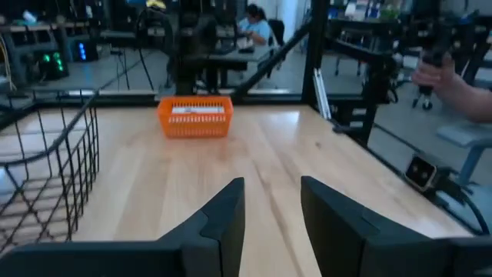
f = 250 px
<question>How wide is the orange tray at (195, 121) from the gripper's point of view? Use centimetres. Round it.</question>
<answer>14 cm.</answer>
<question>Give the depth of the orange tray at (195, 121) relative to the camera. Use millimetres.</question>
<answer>498 mm.</answer>
